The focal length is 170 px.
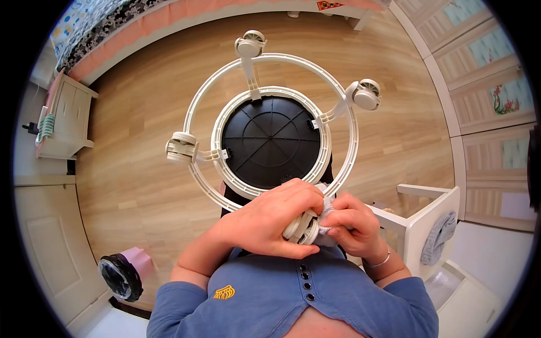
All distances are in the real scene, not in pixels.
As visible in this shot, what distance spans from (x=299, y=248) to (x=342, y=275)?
9.7cm

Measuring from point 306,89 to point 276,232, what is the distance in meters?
0.84

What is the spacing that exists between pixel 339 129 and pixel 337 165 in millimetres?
186

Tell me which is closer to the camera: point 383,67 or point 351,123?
point 351,123

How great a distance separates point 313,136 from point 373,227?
223mm

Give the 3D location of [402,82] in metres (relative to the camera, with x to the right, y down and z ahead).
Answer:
(1.023, -0.721, 1.019)

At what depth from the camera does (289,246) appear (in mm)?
180

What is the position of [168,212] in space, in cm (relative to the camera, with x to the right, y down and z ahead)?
(-58.1, 22.8, 75.7)

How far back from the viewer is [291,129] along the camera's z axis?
344 millimetres

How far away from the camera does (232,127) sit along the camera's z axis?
34.9 centimetres

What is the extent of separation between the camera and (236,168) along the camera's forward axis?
34.1 centimetres

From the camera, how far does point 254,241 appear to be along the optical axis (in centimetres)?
18.1

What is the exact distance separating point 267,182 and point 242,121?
0.14 meters

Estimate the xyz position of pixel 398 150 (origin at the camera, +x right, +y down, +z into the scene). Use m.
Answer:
(0.774, -0.124, 0.920)

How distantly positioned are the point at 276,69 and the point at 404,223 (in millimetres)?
913

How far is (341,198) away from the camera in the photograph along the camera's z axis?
19.8 centimetres

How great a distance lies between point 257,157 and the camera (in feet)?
1.12

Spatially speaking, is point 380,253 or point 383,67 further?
point 383,67

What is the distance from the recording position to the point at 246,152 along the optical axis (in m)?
0.34

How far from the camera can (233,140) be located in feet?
1.13
